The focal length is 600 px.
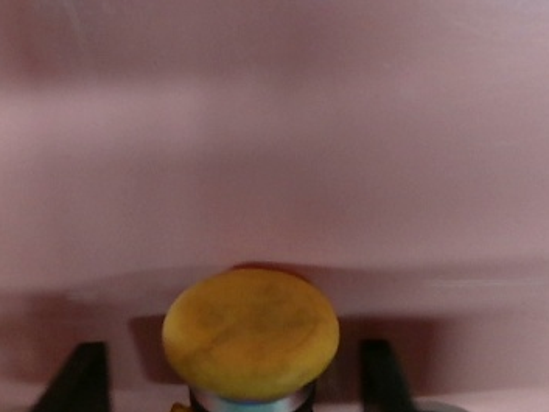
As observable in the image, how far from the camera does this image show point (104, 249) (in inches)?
6.31

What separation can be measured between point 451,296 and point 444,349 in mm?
16

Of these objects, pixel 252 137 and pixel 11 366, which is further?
pixel 11 366

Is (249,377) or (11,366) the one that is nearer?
(249,377)

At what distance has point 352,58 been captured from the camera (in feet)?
0.436

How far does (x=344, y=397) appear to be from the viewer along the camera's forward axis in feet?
0.560

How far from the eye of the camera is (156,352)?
172 mm

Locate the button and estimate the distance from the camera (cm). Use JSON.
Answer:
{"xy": [248, 339], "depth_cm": 13.6}

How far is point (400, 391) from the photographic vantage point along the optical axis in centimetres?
13.4

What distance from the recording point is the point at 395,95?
13.5 cm

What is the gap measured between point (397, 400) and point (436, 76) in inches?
2.77

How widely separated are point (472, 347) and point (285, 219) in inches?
2.34

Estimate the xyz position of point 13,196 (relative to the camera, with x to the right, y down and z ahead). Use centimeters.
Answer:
(-6.8, -0.3, 15.7)

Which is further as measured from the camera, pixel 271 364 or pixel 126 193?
pixel 126 193

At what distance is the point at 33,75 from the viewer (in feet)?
0.469

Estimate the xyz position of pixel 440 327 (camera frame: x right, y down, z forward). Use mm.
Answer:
(43, 31, 158)

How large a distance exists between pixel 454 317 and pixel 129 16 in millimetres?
109

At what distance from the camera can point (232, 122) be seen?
142 mm
